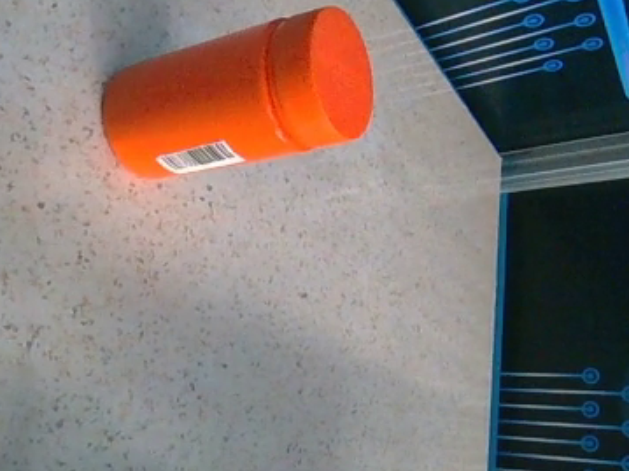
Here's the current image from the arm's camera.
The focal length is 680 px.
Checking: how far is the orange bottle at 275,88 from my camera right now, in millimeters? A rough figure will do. approximately 251 mm
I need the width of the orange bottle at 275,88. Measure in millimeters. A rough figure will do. approximately 49 mm
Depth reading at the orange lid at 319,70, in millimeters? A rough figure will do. approximately 246 mm
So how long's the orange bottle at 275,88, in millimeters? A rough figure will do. approximately 118 mm
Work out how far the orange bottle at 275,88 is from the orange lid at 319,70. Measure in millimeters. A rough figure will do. approximately 17 mm
